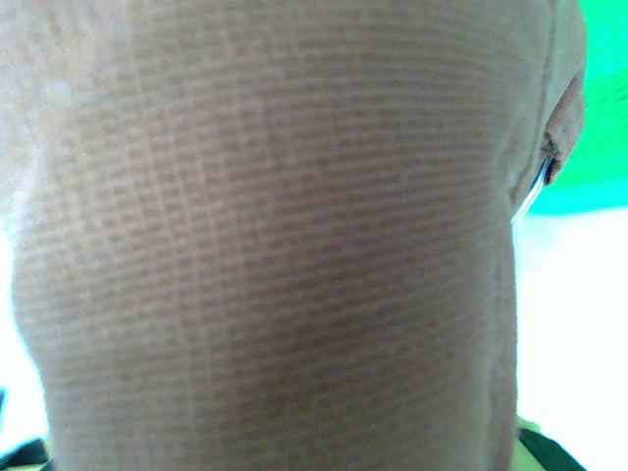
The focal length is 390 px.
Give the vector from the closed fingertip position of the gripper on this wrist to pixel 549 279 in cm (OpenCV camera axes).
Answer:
(17.0, -0.7, 18.5)

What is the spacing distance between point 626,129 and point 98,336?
0.325m

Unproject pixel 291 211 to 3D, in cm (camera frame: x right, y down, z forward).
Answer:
(-0.3, -0.4, 5.6)

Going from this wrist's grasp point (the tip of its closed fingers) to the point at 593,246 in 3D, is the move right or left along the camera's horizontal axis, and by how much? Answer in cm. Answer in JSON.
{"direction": "right", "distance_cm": 19.6}

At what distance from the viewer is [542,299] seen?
10.99 inches

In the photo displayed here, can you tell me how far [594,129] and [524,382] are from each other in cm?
18.5

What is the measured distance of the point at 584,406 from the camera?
0.867 ft

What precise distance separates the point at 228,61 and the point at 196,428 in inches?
2.07

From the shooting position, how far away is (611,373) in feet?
0.852

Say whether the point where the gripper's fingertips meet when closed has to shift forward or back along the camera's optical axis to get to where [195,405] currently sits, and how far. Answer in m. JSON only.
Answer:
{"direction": "back", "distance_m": 0.037}

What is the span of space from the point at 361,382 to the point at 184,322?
2.9cm

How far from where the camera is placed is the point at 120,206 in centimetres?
5.5

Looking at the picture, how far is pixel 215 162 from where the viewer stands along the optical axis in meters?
0.054

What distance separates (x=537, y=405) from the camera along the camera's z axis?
0.275 meters

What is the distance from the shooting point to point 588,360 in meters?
0.265

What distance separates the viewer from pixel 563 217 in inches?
10.91

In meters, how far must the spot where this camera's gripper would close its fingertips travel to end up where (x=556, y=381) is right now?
0.256

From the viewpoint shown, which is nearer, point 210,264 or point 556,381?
point 210,264

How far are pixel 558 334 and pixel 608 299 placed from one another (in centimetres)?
4.0

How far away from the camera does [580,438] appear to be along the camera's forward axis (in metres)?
0.264

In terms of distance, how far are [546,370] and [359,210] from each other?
286 mm

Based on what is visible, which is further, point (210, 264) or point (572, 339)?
point (572, 339)

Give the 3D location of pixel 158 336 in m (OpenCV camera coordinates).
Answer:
(-0.022, 0.014, 0.055)

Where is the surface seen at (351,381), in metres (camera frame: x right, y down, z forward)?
(0.006, 0.022, 0.060)

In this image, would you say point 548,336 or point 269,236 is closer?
point 269,236
